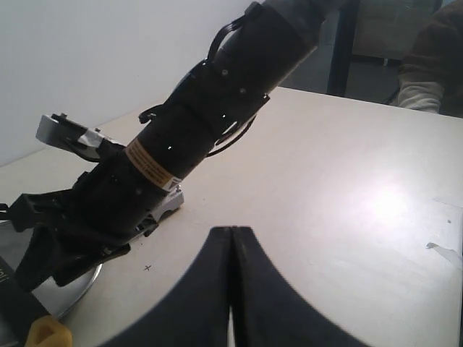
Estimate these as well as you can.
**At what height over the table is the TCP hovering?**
23.2 centimetres

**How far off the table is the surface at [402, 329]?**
0.0 centimetres

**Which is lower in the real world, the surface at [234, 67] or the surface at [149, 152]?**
the surface at [149, 152]

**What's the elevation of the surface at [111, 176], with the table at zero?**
16.4 centimetres

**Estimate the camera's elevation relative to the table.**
31.7 centimetres

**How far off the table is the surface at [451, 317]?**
0.0 centimetres

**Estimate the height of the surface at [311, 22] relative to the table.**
27.6 centimetres

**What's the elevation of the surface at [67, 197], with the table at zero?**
14.4 centimetres

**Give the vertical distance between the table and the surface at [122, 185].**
15.8 centimetres

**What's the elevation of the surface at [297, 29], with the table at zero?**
27.2 centimetres

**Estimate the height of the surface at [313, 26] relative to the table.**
27.3 centimetres

